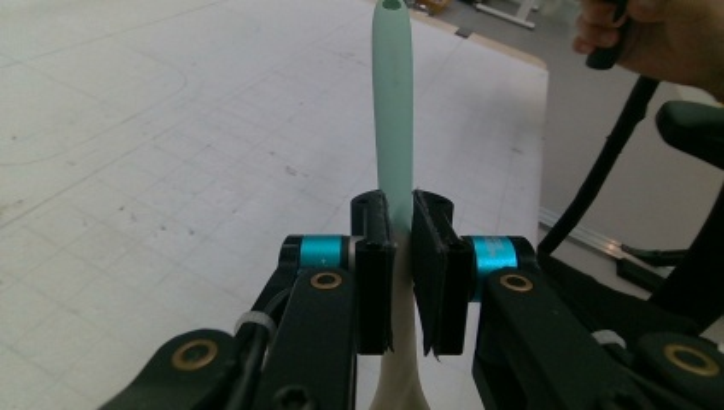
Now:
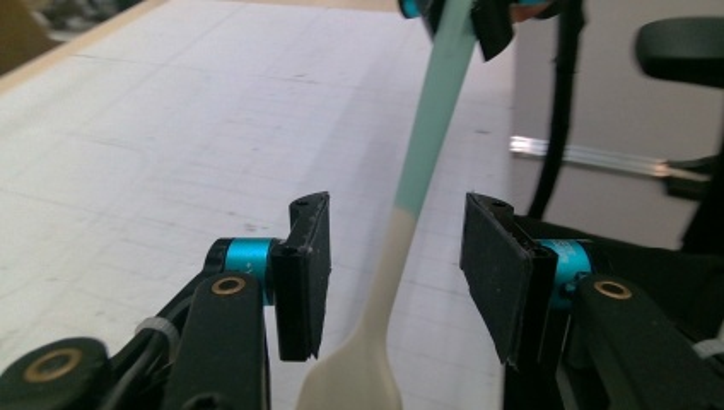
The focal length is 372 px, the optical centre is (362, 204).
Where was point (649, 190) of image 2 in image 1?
[607, 268]
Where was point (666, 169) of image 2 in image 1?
[621, 253]
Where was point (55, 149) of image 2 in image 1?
[89, 44]
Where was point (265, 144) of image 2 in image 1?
[311, 102]
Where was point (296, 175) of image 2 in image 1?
[340, 137]
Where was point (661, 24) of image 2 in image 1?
[685, 103]
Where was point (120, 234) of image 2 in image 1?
[152, 141]
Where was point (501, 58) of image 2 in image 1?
[535, 96]
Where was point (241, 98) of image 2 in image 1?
[290, 55]
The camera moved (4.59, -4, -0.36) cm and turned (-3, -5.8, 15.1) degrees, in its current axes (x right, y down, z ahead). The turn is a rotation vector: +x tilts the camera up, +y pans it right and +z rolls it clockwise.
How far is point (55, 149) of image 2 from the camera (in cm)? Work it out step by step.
In image 1: (89, 44)
Lens distortion: small
With the camera's turn undone = (89, 44) rotated by (3, 5.8, -15.1) degrees = (107, 102)
Parallax in x = 107 - 55 = 52 px
Pixels from centre = 107 - 362 = -255 px
Depth = (focal length × move right - pixels from centre × move ahead) / parallax = (372 × 4.59 - (-255) × (-0.36)) / 52 = (1707.48 - 91.8) / 52 = 1615.68 / 52 = 31.1 cm
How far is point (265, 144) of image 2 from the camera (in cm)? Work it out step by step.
In image 1: (311, 102)
Lens distortion: small
With the camera's turn undone = (311, 102) rotated by (3, 5.8, -15.1) degrees = (321, 94)
Parallax in x = 321 - 265 = 56 px
Pixels from centre = 321 - 362 = -41 px
Depth = (focal length × move right - pixels from centre × move ahead) / parallax = (372 × 4.59 - (-41) × (-0.36)) / 56 = (1707.48 - 14.76) / 56 = 1692.72 / 56 = 30.2 cm
